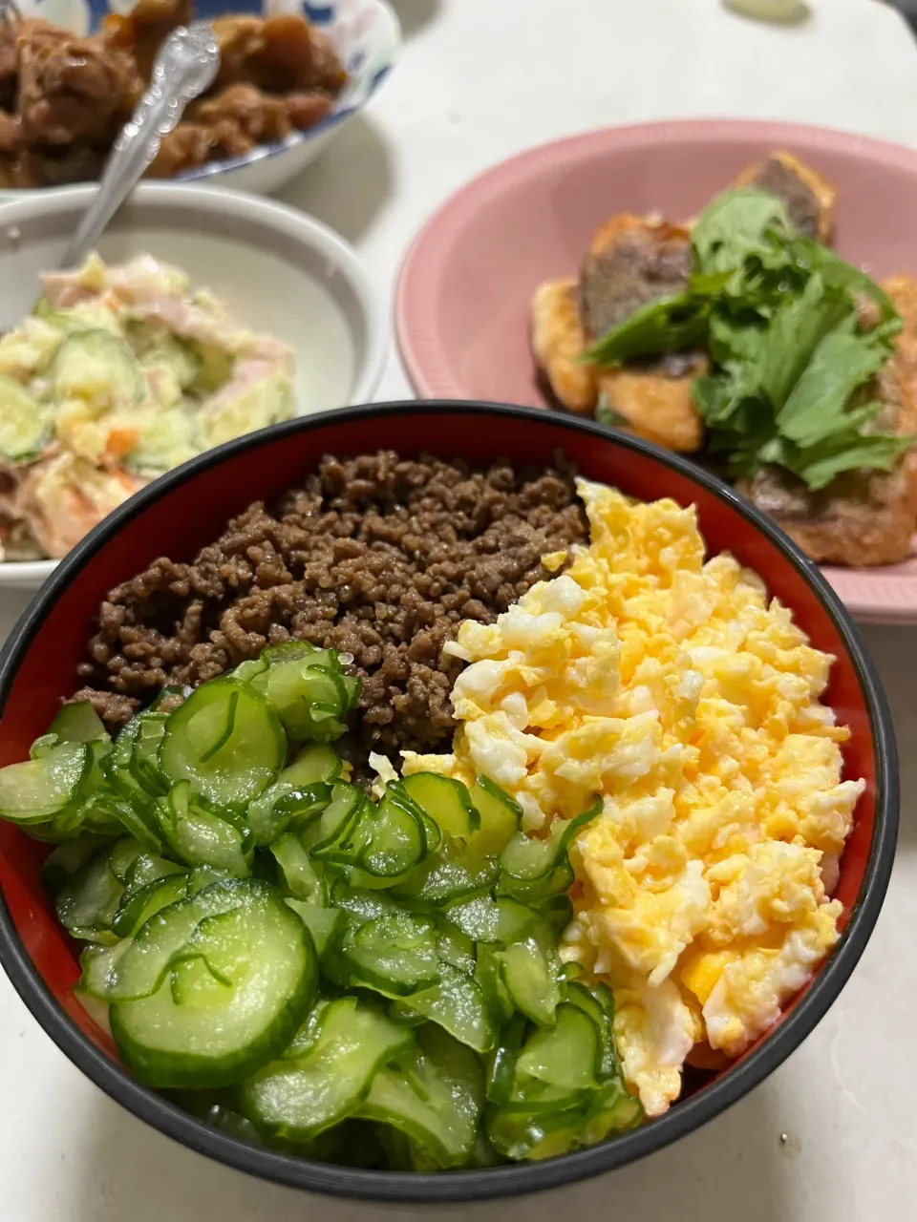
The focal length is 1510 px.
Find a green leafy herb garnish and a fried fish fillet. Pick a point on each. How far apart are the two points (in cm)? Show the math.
Green leafy herb garnish: at (773, 344), depth ≈ 36.7 cm
Fried fish fillet: at (607, 304), depth ≈ 39.1 cm
Difference in the image plane ≈ 4.0 cm
Depth difference = 39.1 - 36.7 = 2.4 cm
Distance = sqrt(difference in the image plane^2 + depth difference^2) = sqrt(4.0^2 + 2.4^2) = 4.7 cm
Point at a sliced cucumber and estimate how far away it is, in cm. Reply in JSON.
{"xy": [222, 994], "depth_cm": 24.7}
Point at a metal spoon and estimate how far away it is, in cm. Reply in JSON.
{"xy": [148, 129], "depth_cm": 40.4}
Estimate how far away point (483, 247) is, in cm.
40.6
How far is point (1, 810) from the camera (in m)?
0.263
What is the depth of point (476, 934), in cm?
25.9
